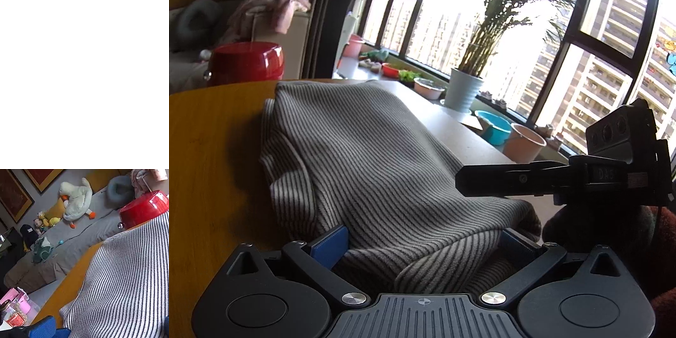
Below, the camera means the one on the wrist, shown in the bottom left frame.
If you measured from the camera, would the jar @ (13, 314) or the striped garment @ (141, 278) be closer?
That's the striped garment.
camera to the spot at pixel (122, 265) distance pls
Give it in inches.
Depth: 9.6 inches.
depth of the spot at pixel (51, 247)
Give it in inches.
It's roughly 90.2 inches from the lens.
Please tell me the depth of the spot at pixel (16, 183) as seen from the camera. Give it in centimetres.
About 244.3 centimetres.
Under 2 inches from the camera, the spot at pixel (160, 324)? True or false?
False.
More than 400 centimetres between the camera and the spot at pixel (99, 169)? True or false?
False.
